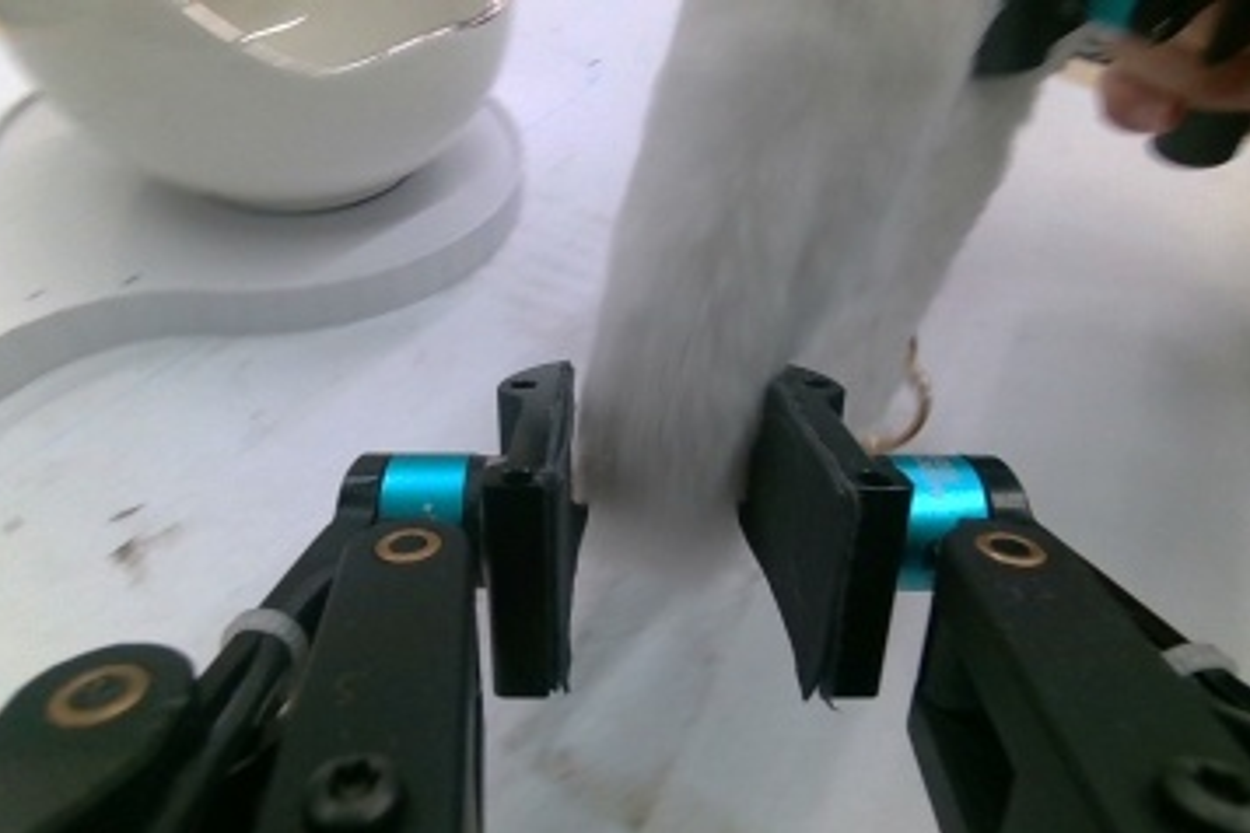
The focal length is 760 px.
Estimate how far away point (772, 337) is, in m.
0.108
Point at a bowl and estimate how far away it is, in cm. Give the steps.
Position in the image: (278, 103)
Opposite edges: (57, 105), (477, 105)
Span in pixels = 477 - 57 = 420 px
Actual span ≈ 10.7 cm
Depth = focal length * actual span / span in pixels = 760 * 10.7 / 420 = 19.4 cm
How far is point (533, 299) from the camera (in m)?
0.239
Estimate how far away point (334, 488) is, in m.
0.181
